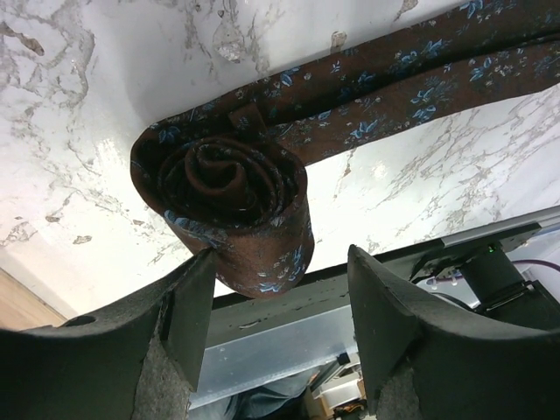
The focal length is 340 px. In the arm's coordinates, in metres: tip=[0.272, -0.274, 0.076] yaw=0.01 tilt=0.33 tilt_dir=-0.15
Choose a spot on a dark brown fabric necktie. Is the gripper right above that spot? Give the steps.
Dark brown fabric necktie: at (219, 166)
Going straight down, the gripper lands at: (281, 254)
Error right in the picture ≈ -0.016 m
Error up in the picture ≈ 0.026 m
Picture right, in the arm's axes = (cos(yaw), sin(yaw)) = (cos(0.01), sin(0.01)) = (1.000, 0.010)
Picture up, in the arm's axes = (-sin(yaw), cos(yaw)) = (-0.010, 1.000)
Move = error right · picture right + error up · picture up = -0.016 · (1.000, 0.010) + 0.026 · (-0.010, 1.000) = (-0.016, 0.026) m
Goal = tip + move = (0.272, -0.274) + (-0.016, 0.026) = (0.256, -0.248) m
Length of the move = √((-0.016)² + 0.026²) = 0.031 m
Lined up (within 0.02 m)? 0.031 ≥ 0.02, so no
